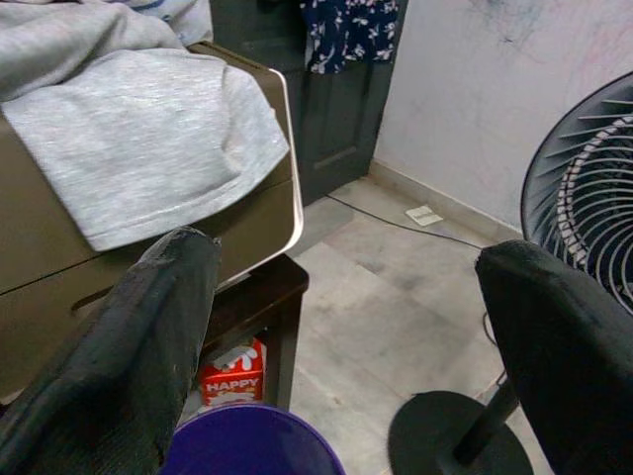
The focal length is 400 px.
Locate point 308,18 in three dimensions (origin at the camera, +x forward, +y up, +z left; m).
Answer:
(0.909, 0.498, 0.019)

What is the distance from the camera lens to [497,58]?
1.187 metres

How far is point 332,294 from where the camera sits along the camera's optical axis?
1.124m

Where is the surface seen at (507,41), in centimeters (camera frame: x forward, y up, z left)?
(115.3, 56.7, -56.0)

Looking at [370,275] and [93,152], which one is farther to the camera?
[370,275]

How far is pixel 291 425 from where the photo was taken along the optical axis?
22.01 inches

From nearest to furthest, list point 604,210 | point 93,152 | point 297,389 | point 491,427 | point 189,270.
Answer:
point 189,270
point 93,152
point 604,210
point 491,427
point 297,389

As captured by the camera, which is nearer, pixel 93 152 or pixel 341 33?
pixel 93 152

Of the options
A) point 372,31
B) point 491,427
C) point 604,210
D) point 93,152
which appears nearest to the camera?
point 93,152

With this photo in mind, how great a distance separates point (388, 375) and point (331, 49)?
79.1 cm

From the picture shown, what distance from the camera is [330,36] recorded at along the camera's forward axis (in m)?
0.938

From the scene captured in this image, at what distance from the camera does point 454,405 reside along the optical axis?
89.1 centimetres

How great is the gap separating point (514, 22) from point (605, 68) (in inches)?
10.72

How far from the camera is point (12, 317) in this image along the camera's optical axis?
11.44 inches

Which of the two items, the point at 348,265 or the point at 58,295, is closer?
the point at 58,295

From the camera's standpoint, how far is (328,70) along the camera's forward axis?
0.981 m

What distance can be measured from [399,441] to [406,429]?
1.22 inches

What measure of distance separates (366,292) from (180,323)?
3.573 ft

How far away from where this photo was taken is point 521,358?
83mm

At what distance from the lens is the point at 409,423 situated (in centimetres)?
85.5

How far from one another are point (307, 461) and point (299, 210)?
36.7 cm

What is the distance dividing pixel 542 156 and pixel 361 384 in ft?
2.254

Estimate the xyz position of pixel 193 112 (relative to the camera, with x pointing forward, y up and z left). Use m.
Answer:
(0.312, 0.096, 0.097)
